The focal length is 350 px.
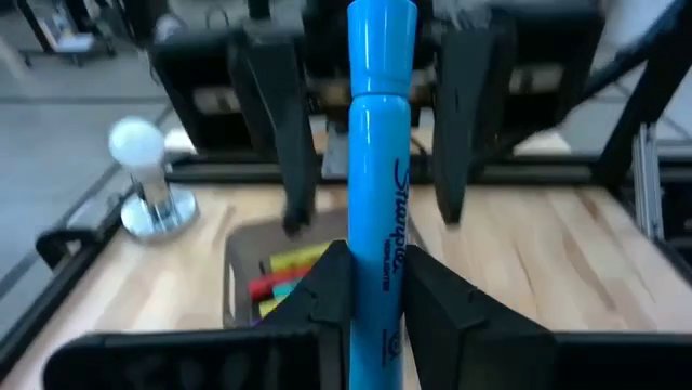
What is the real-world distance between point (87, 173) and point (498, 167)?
90.71 inches

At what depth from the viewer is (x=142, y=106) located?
269.3cm

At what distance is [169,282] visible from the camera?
418 millimetres

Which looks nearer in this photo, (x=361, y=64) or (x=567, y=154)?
(x=361, y=64)

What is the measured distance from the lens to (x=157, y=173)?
1.444ft

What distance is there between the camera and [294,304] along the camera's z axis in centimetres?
6.8

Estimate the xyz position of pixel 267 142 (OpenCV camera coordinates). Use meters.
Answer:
(-0.036, -0.025, 0.156)

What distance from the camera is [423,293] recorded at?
78 mm

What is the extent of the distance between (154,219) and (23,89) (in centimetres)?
364.2

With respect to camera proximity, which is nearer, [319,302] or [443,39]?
[319,302]

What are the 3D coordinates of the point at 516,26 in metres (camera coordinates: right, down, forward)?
(0.065, -0.067, 0.135)

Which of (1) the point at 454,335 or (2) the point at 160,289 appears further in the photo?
(2) the point at 160,289

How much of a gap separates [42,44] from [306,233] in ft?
14.604

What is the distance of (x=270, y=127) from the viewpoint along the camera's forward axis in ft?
0.491

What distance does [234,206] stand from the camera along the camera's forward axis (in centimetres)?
52.5

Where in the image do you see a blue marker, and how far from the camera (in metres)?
(381, 172), 0.086 metres

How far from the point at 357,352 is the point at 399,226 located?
0.115ft

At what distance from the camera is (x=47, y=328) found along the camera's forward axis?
373 mm
